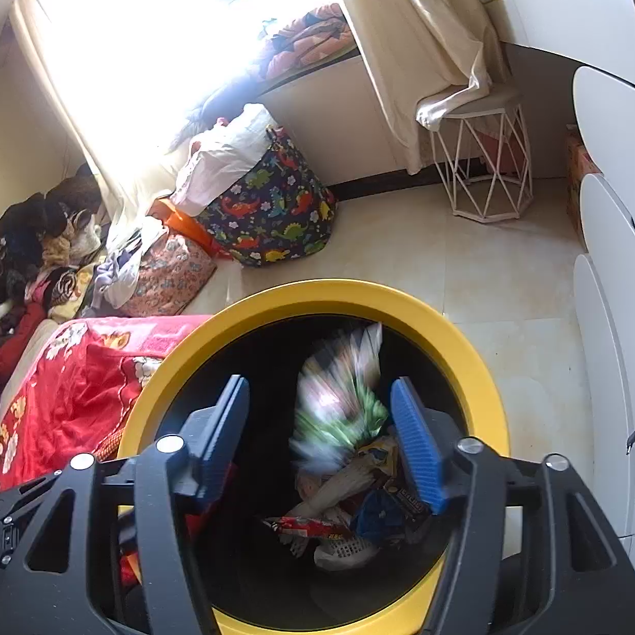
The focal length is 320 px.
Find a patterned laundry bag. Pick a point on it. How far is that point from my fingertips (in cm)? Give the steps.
Where the fingertips would meet: at (323, 392), depth ~ 12.9 cm
Patterned laundry bag: at (275, 214), depth ~ 112.9 cm
Forward = object depth - fingertip depth = 112.9 - 12.9 = 100.0 cm
Right of the fingertips ~ -16.9 cm
Down from the fingertips ~ -37.2 cm
Straight-line distance = sqrt(forward**2 + right**2 + down**2) = sqrt(100.0**2 + (-16.9)**2 + (-37.2)**2) = 108.0 cm
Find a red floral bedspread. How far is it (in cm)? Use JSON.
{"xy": [76, 397], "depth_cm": 34.1}
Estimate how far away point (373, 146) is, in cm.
120.3
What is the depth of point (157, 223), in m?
1.424
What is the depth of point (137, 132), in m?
1.394
